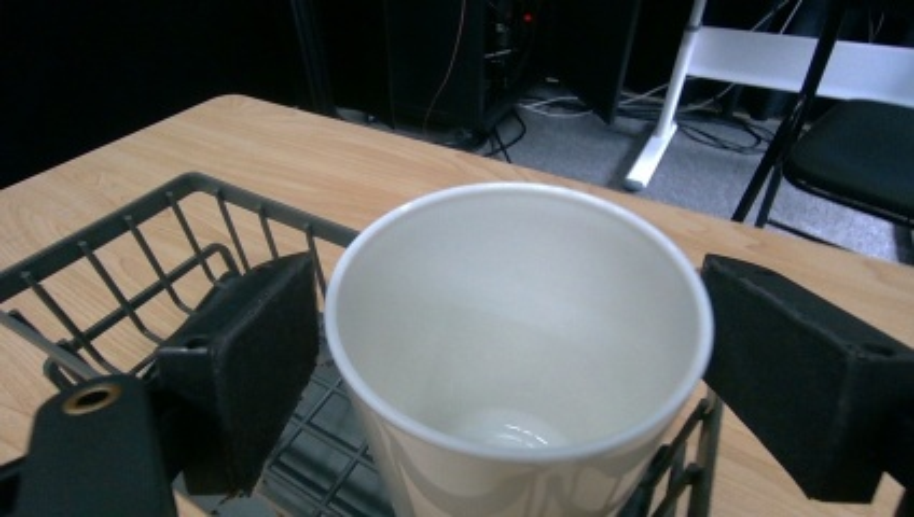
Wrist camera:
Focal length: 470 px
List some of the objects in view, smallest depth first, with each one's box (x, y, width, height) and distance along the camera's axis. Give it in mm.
1. dark wire basket: [0, 172, 722, 345]; 298 mm
2. black chair: [733, 0, 181, 241]; 757 mm
3. black computer tower: [386, 0, 157, 131]; 1404 mm
4. black computer tower: [545, 0, 95, 123]; 1586 mm

